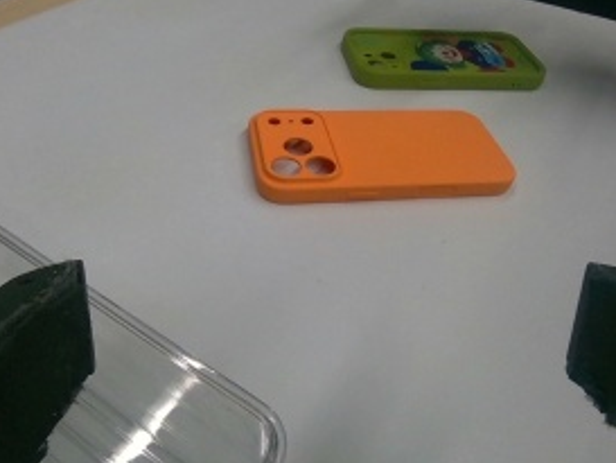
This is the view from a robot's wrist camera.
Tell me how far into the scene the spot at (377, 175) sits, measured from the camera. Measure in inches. Around 10.8 inches.
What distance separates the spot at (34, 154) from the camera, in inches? The depth is 10.7 inches.
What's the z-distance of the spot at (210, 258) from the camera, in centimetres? I'd say 23.4 centimetres.
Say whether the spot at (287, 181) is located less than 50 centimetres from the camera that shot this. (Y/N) Y
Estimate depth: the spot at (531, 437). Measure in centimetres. The depth is 19.2 centimetres.
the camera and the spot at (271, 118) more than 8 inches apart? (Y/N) Y
